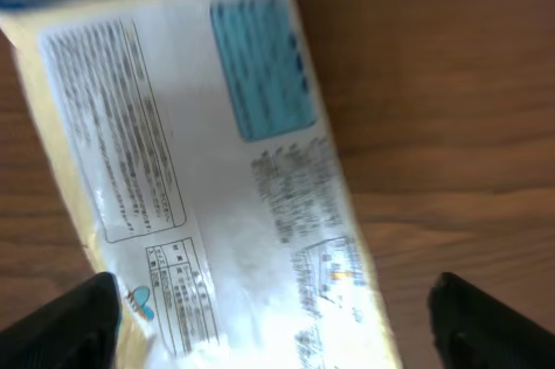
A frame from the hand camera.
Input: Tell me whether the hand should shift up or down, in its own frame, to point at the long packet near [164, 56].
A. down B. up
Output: B
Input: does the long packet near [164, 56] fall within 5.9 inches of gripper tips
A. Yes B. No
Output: A
